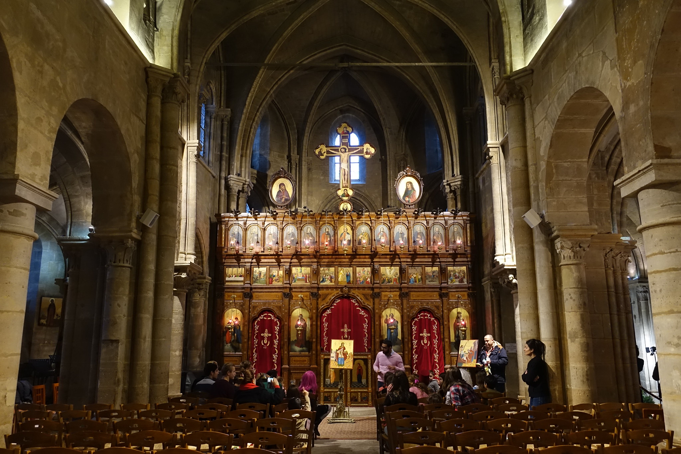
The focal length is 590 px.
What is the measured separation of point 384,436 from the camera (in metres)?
8.93

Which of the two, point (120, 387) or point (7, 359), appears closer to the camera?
point (7, 359)

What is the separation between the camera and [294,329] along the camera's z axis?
20.5 meters

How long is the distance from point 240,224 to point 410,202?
6.26 m

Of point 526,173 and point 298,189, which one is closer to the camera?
point 526,173

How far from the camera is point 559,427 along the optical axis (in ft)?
21.7

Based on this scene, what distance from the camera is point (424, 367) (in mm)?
20094

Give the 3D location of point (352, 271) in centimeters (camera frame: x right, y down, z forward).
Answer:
(42, 159, 2097)

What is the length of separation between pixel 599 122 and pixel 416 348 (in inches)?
403

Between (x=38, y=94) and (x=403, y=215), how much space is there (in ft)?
47.3

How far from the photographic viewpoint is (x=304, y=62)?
24578mm

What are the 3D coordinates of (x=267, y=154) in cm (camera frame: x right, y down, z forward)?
(-350, -348, 2809)

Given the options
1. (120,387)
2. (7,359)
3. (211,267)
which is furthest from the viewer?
(211,267)

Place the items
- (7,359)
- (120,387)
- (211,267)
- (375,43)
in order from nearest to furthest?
(7,359) < (120,387) < (211,267) < (375,43)

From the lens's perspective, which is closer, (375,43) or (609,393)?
(609,393)

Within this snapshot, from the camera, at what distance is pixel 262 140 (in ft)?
92.8

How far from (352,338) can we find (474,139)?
345 inches

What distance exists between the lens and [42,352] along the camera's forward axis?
20.5 metres

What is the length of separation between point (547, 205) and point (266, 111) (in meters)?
18.8

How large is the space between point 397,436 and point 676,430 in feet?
11.3

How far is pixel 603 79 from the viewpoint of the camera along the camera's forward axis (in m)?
9.23

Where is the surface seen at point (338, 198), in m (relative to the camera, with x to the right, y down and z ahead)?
(-0.12, -1.42, 29.08)

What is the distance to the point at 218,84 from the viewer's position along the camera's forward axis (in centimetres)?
2236
